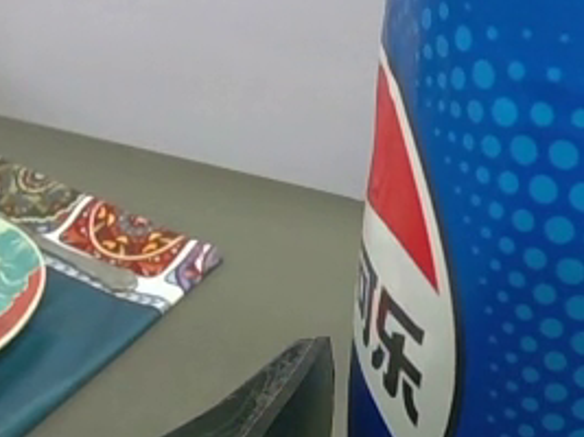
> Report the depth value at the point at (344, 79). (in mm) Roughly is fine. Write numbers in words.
eight hundred fifty millimetres
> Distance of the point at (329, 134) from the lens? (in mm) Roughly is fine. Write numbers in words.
eight hundred ninety millimetres
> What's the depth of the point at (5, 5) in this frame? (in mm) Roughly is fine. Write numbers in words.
nine hundred forty-eight millimetres
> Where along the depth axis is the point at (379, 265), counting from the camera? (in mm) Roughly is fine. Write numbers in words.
ninety-one millimetres
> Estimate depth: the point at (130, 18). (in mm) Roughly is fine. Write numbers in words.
nine hundred two millimetres
